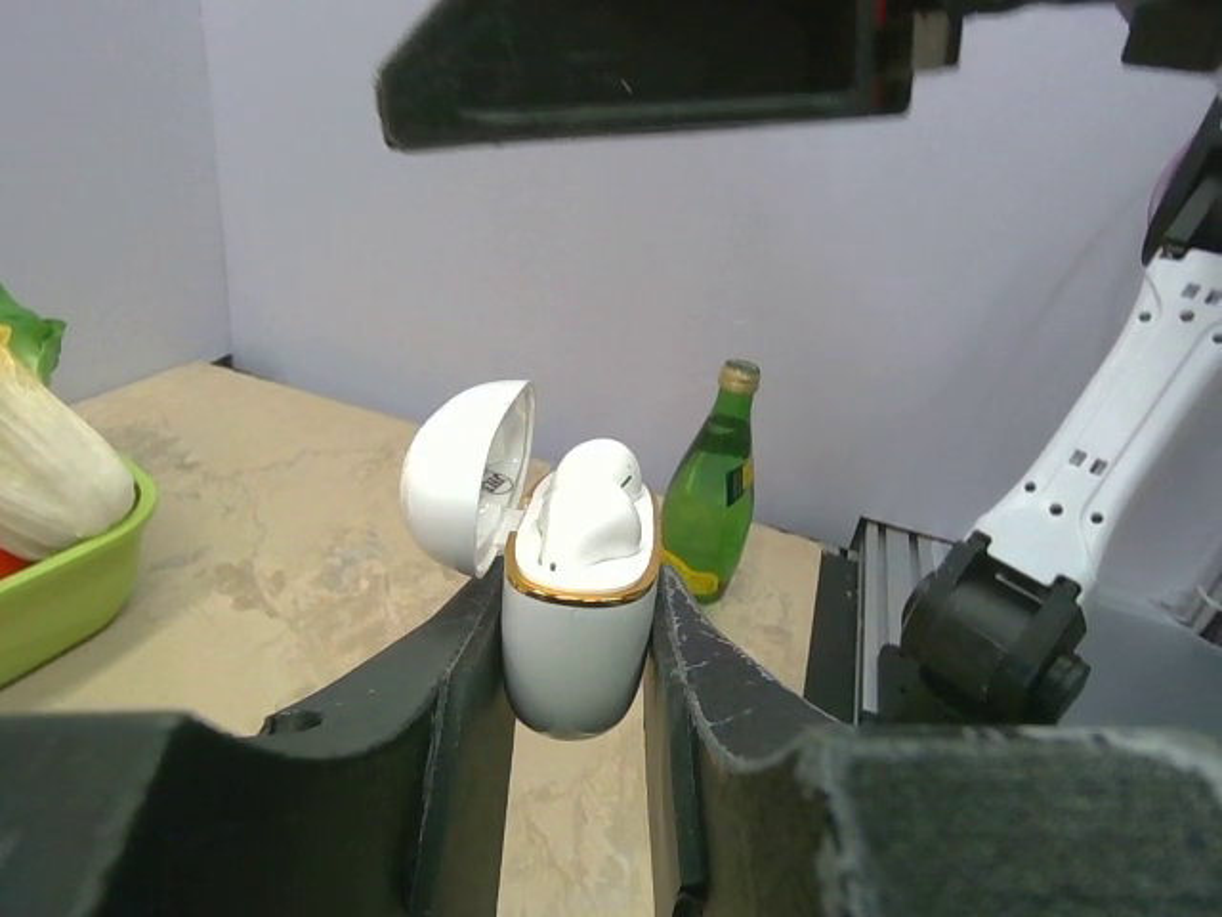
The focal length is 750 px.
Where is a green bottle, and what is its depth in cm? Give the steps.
Pixel: (711, 495)
Endpoints: (676, 470), (753, 489)
Apparent size = √((753 − 676)² + (489 − 470)²) = 79 px
True size ≈ 5.8 cm
Distance = focal length × true size ÷ apparent size = 750 × 5.8 ÷ 79 = 55.1 cm
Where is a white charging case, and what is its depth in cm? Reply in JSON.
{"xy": [575, 625], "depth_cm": 10.0}
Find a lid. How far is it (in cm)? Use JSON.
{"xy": [468, 457], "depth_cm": 10.5}
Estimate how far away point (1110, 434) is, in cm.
38.1
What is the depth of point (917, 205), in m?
0.593
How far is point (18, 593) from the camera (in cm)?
37.1
